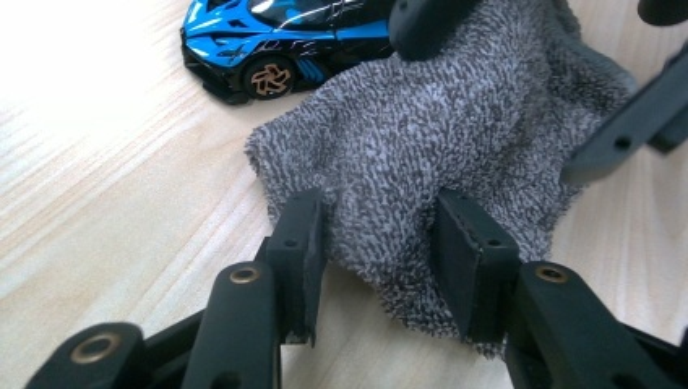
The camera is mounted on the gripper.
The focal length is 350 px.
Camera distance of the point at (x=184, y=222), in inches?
Somewhere near 4.9 in.
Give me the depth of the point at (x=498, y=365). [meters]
It's roughly 0.109 m from the lens.
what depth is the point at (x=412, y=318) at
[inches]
Roughly 3.3 in from the viewpoint.
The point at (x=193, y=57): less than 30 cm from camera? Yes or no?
Yes.
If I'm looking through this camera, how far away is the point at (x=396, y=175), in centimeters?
The point at (x=396, y=175) sits about 8.6 cm away.
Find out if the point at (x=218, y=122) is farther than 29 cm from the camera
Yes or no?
No.
